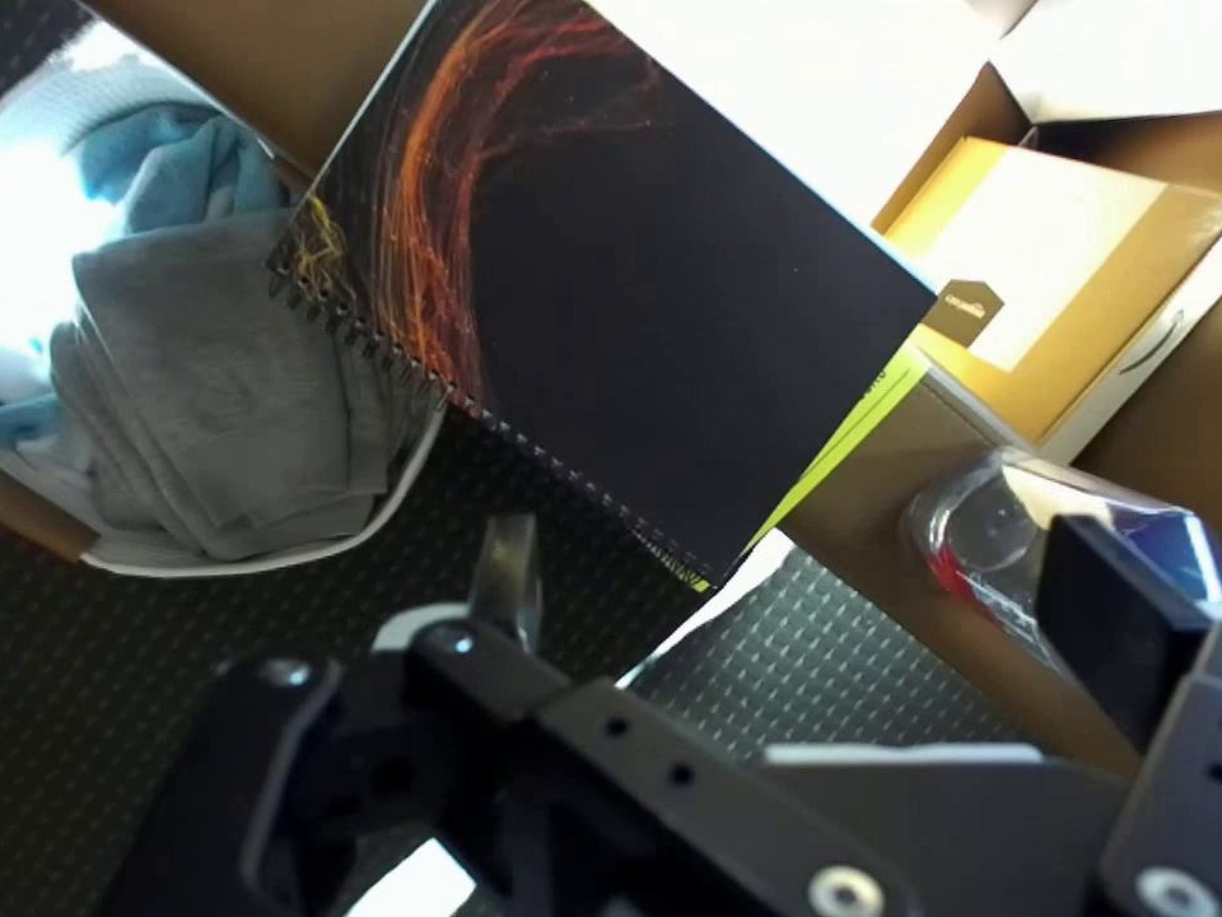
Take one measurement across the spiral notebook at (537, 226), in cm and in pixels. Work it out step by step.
True span ≈ 21.9 cm
Endpoints: (367, 100), (826, 441)
Span in the image = √((826 - 367)² + (441 - 100)²) = 572 px
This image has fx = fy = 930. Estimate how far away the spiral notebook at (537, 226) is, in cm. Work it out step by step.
Depth = focal length × true span / span in the image = 930 × 21.9 / 572 = 35.6 cm
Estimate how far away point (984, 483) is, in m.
0.411
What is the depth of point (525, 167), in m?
0.349
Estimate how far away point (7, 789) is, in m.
1.110
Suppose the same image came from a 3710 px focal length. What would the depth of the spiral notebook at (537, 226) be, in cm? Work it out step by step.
Depth = focal length × true span / span in the image = 3710 × 21.9 / 572 = 142.0 cm
